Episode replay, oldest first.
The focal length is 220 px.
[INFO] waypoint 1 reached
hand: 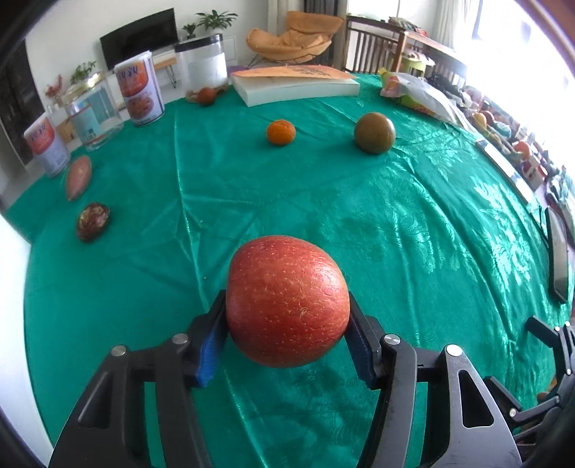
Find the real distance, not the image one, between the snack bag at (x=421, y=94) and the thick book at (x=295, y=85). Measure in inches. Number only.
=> 9.3
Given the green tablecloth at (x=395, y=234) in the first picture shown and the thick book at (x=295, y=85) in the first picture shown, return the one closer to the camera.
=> green tablecloth
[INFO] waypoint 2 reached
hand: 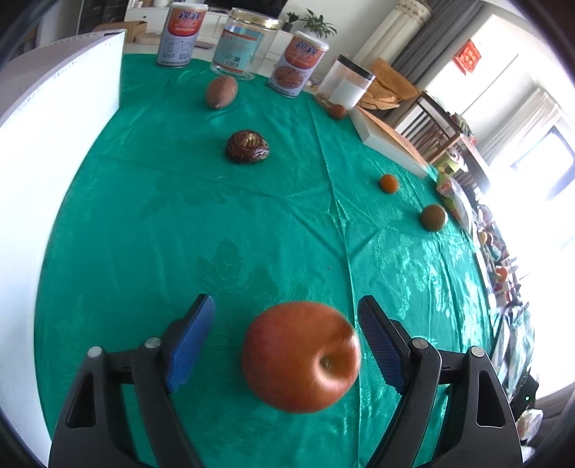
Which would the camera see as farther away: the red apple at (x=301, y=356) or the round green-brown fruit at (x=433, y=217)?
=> round green-brown fruit
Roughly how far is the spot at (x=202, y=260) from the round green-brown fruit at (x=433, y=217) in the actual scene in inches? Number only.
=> 13.9
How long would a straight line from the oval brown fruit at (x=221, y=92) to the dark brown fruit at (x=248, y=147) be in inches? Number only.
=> 3.8
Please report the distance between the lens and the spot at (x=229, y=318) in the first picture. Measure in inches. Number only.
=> 3.5
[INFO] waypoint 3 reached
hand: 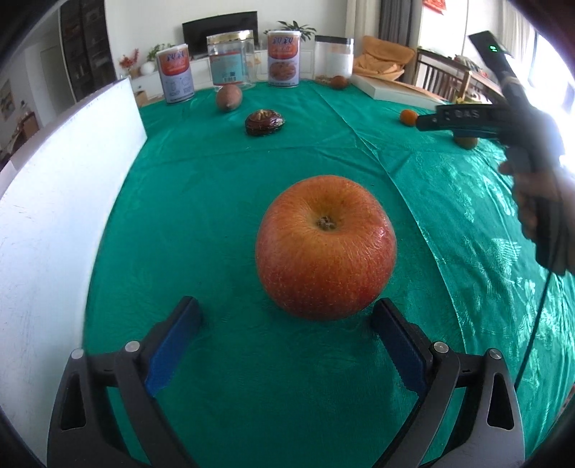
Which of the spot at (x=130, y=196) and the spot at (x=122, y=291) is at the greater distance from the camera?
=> spot at (x=130, y=196)
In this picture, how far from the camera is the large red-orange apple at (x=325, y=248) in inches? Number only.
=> 3.1
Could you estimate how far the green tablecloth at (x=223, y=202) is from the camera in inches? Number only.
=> 6.5
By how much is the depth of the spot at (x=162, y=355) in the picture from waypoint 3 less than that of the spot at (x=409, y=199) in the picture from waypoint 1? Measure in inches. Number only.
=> 5.0
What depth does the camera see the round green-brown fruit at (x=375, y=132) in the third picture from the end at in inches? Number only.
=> 8.1
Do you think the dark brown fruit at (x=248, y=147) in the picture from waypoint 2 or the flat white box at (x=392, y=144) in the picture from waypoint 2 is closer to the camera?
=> dark brown fruit
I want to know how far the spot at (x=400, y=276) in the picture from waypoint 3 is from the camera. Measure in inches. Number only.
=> 5.0
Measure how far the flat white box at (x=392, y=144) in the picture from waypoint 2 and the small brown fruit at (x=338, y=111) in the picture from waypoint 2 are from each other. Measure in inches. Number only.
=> 5.1
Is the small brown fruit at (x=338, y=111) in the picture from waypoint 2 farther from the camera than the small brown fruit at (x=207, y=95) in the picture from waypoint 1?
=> yes
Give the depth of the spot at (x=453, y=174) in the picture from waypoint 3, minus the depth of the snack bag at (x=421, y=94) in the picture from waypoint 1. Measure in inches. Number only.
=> -3.4
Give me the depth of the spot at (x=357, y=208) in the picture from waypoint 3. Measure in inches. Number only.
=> 3.4
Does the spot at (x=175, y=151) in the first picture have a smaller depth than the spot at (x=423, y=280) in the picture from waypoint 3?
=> no
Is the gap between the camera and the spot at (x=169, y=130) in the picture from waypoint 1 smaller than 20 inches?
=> yes
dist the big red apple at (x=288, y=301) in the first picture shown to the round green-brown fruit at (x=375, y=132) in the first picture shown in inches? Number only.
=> 8.2
